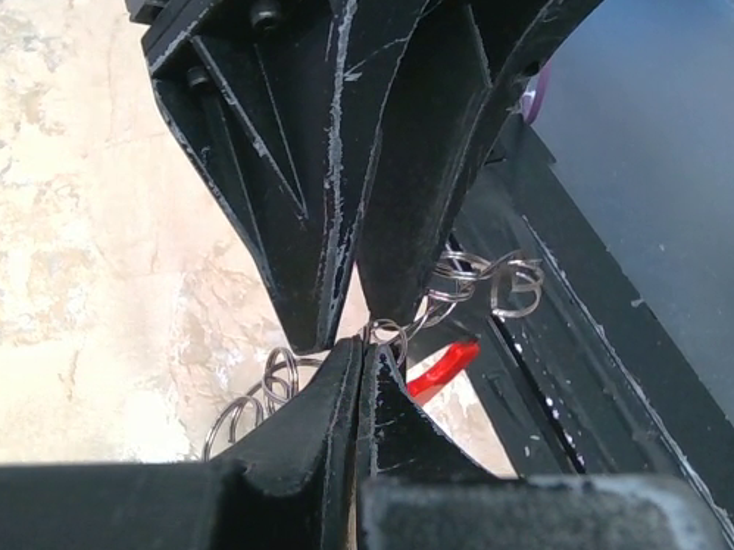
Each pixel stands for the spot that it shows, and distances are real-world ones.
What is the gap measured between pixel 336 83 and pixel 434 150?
4.7cm

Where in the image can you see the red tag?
(442, 366)

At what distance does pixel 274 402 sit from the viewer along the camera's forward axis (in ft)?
1.13

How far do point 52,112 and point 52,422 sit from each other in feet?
0.89

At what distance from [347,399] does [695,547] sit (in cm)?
7.7

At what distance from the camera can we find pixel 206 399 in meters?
0.35

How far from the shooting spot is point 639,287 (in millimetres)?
422

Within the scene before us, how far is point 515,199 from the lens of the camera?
46.2 centimetres

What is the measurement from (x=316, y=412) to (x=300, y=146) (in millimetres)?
61

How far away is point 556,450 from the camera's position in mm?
358

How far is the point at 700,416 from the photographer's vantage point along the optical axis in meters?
0.37

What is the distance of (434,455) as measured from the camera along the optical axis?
0.08 metres

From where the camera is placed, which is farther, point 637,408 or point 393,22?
point 637,408

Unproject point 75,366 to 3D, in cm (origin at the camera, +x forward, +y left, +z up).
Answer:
(36.0, 17.8, -5.6)

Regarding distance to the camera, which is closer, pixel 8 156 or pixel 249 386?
pixel 249 386

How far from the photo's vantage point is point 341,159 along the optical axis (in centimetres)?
11.5

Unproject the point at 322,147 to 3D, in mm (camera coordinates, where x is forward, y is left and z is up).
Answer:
(123, 9, 27)

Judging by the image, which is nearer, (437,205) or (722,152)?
(437,205)
